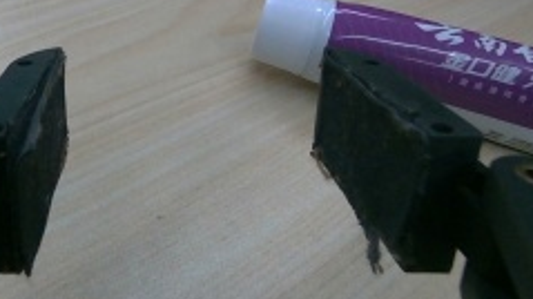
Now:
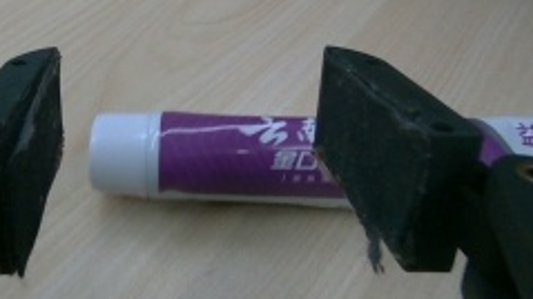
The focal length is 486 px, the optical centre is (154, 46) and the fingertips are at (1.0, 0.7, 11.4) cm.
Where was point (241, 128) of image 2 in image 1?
[417, 24]
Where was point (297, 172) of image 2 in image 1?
[466, 76]
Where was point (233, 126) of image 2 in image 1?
[408, 20]
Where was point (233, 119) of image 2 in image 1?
[408, 17]
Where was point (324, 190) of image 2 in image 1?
[488, 102]
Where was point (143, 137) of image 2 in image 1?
[318, 11]
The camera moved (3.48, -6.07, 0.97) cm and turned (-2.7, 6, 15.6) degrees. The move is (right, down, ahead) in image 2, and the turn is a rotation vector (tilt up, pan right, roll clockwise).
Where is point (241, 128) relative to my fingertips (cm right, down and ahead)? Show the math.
Same point in image 1: (417, 24)
Lens distortion: small
Corrected for the turn = (417, 24) rotated by (2.7, -6, -15.6) degrees = (339, -58)
Disparity in y = -58 - 128 = -186 px
Pixels from centre = -58 - 46 = -104 px
Depth = (focal length * move down - pixels from centre * move ahead) / disparity = (486 * (-6.07) - (-104) * 0.97) / (-186) = (-2950.02 - (-100.88)) / (-186) = -2849.14 / (-186) = 15.3 cm
Right of the camera = (x - centre x) * depth / focal length = (241 - 154) * 15.3 / 486 = 2.7 cm
Down from the camera = (y - centre y) * depth / focal length = (128 - 46) * 15.3 / 486 = 2.6 cm
Offset = (right, down, depth) - fingertips = (2.7, 2.6, 15.3) - (1.0, 0.7, 11.4) = (1.7, 1.9, 3.9) cm
Would the fingertips close on that exact spot? no
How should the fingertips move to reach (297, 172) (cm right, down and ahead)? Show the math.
Same point in image 1: (466, 76)
Lens distortion: small
Corrected for the turn = (466, 76) rotated by (2.7, -6, -15.6) degrees = (393, -21)
Disparity in y = -21 - 172 = -193 px
Pixels from centre = -21 - 46 = -67 px
Depth = (focal length * move down - pixels from centre * move ahead) / disparity = (486 * (-6.07) - (-67) * 0.97) / (-193) = (-2950.02 - (-64.99)) / (-193) = -2885.03 / (-193) = 14.9 cm
Right of the camera = (x - centre x) * depth / focal length = (297 - 154) * 14.9 / 486 = 4.4 cm
Down from the camera = (y - centre y) * depth / focal length = (172 - 46) * 14.9 / 486 = 3.9 cm
Offset = (right, down, depth) - fingertips = (4.4, 3.9, 14.9) - (1.0, 0.7, 11.4) = (3.4, 3.2, 3.5) cm
Would the fingertips close on that exact spot? no
